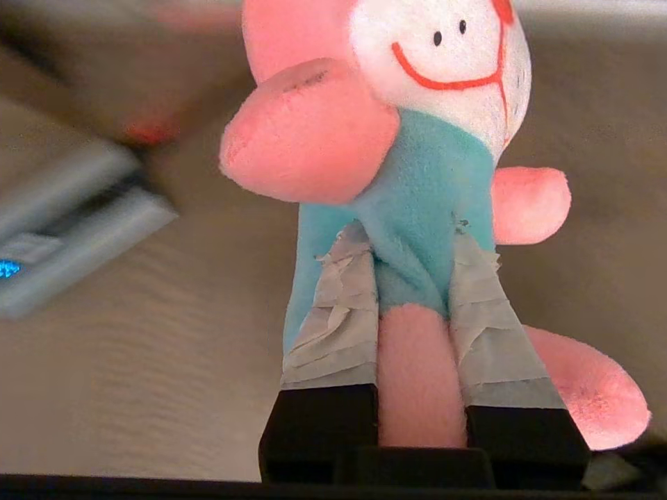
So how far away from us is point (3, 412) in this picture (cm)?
56.3

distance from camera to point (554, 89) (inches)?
27.8

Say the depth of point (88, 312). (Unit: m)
0.575

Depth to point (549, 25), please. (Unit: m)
0.648

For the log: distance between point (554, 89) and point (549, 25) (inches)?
3.9

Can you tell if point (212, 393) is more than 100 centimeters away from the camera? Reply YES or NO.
NO

